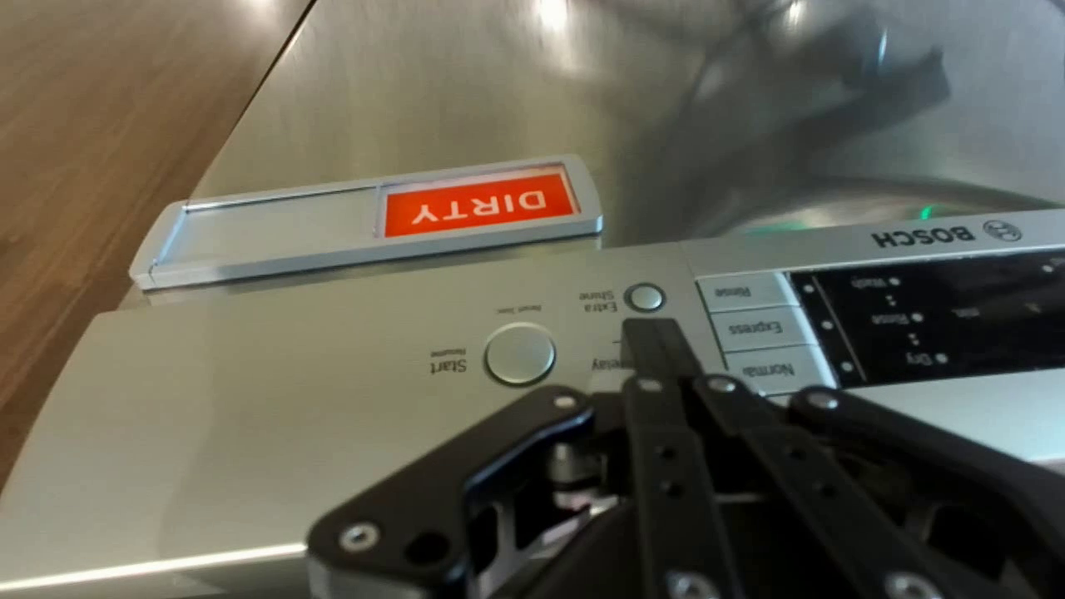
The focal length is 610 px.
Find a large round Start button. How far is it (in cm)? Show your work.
Location: (520, 353)
Edge pixels: (483, 355), (556, 355)
Size in pixels = 556 − 483 = 73 px
Real size ≈ 2.2 cm
Distance from the camera = focal length × real size ÷ size in pixels = 610 × 2.2 ÷ 73 = 18.4 cm
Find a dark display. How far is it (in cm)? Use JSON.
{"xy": [956, 320], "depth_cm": 18.8}
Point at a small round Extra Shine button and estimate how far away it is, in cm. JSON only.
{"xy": [644, 297], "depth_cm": 19.6}
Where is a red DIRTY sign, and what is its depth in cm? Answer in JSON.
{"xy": [478, 203], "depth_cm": 25.0}
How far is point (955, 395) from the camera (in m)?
0.171
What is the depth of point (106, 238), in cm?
28.4
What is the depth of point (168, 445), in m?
0.174
